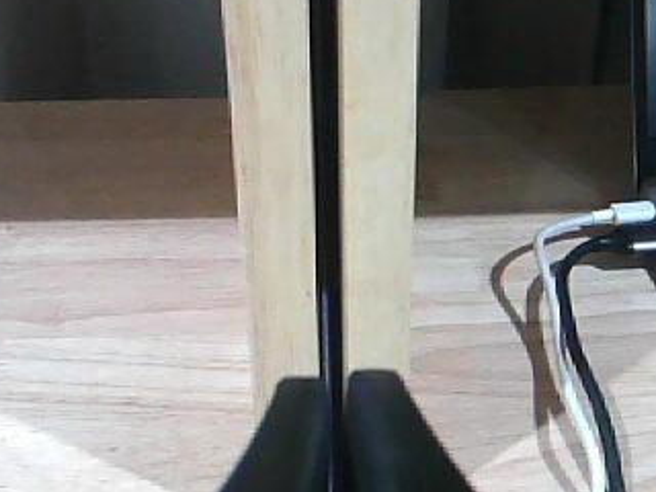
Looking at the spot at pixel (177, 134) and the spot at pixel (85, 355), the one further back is the spot at pixel (177, 134).
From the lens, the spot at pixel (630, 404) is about 34 cm away.
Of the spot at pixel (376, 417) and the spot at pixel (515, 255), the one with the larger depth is the spot at pixel (515, 255).
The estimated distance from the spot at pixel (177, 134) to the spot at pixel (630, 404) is 27 cm.
